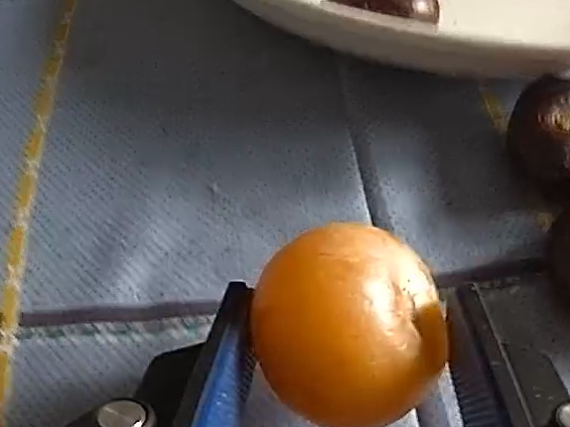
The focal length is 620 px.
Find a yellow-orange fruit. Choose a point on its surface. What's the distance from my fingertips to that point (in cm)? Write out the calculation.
Where the fingertips would meet: at (349, 310), depth ≈ 13.1 cm
Yellow-orange fruit: at (349, 327), depth ≈ 10.0 cm
Ahead = object depth − fingertip depth = 10.0 − 13.1 = -3.1 cm
Right of the fingertips ≈ 0.0 cm
Down from the fingertips ≈ -0.5 cm
Distance = √(ahead² + right² + down²) = √((-3.1)² + 0.0² + (-0.5)²) = 3.1 cm
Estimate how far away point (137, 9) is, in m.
0.243
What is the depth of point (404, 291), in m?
0.107
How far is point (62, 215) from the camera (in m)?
0.170
